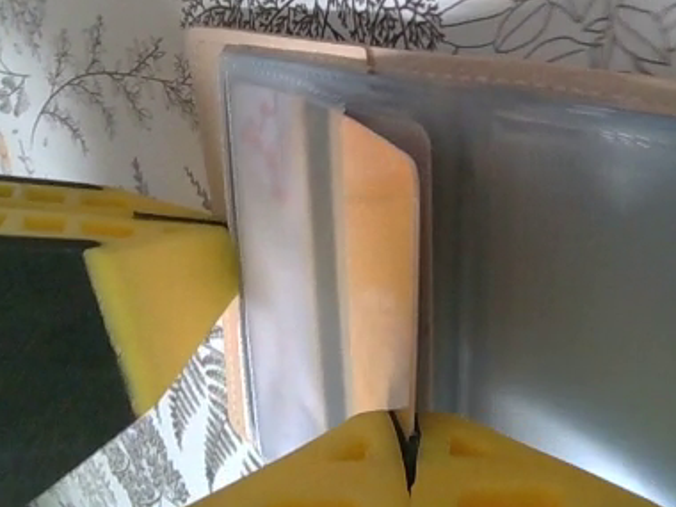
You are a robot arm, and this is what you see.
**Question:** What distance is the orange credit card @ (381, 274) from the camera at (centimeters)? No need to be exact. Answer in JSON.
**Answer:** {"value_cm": 11}

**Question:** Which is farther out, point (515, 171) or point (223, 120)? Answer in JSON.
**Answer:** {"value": "point (223, 120)"}

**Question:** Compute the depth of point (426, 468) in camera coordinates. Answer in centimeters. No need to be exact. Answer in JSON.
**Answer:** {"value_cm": 8}

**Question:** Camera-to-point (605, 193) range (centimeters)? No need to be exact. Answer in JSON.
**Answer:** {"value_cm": 9}

